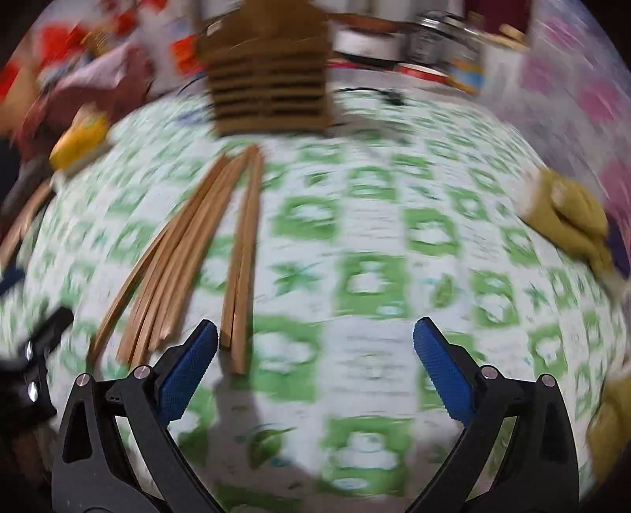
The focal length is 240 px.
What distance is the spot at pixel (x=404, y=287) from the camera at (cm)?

13.5

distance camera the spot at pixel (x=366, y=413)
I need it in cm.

9.3

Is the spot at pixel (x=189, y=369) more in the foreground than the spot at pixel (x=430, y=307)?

Yes.

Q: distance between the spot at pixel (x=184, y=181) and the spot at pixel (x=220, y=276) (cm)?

12.5

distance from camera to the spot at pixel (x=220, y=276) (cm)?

14.1

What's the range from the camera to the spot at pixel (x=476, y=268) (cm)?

14.3

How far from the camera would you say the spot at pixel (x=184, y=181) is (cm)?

20.4

